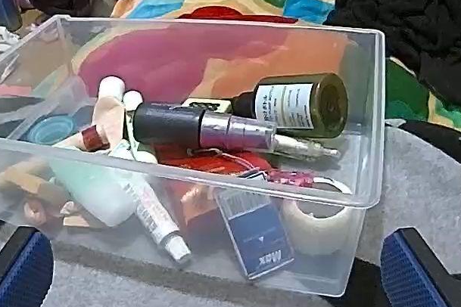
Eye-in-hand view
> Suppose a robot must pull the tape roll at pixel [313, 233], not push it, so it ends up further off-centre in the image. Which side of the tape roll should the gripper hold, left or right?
right
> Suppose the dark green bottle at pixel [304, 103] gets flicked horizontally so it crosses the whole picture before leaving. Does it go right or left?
left
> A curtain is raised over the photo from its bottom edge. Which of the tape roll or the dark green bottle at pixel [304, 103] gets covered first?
the tape roll
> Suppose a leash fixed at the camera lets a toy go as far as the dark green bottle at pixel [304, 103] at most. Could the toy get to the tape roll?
yes
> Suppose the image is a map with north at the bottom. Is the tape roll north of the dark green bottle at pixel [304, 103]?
yes
